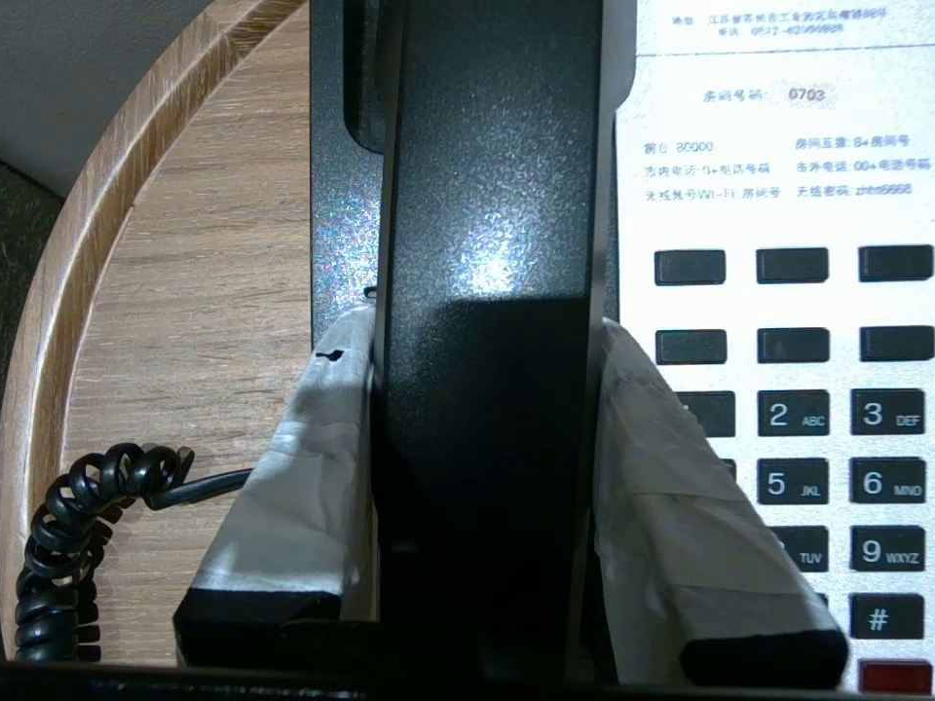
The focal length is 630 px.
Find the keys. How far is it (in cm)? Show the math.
Position in the image: (794, 419)
Opposite edges: (758, 413), (828, 413)
Span in pixels = 828 - 758 = 70 px
Physical span: about 1.5 cm
Depth = focal length * physical span / span in pixels = 630 * 1.5 / 70 = 13.5 cm
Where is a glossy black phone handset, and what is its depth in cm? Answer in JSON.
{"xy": [489, 196], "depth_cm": 9.9}
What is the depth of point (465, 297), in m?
0.102
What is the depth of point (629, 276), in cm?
13.7
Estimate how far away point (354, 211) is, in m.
0.139
